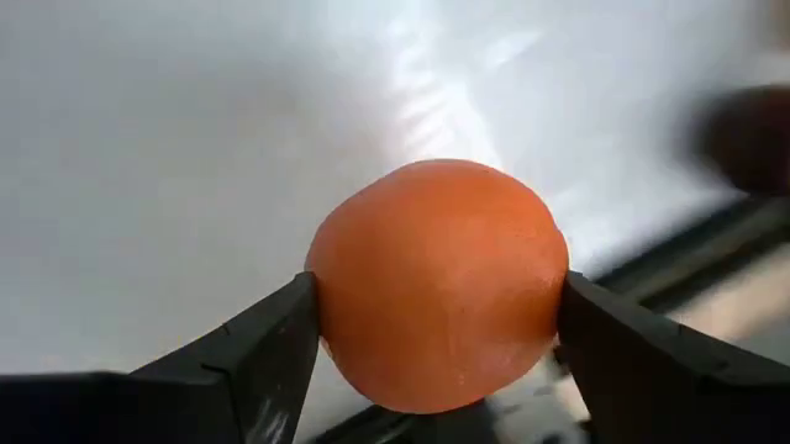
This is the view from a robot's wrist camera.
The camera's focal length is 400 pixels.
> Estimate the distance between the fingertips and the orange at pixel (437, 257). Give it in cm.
2.7
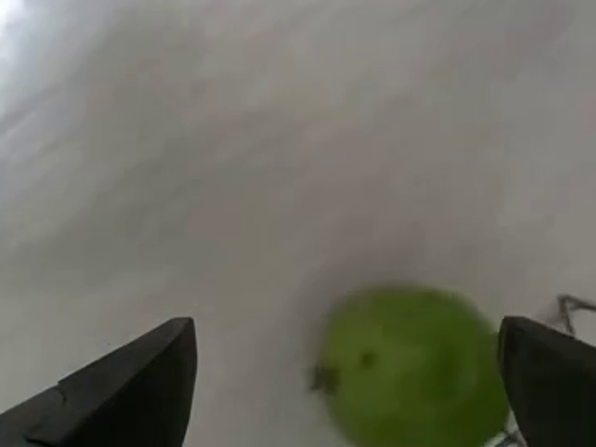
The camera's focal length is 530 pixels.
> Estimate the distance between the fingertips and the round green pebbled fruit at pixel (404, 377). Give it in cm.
1.4
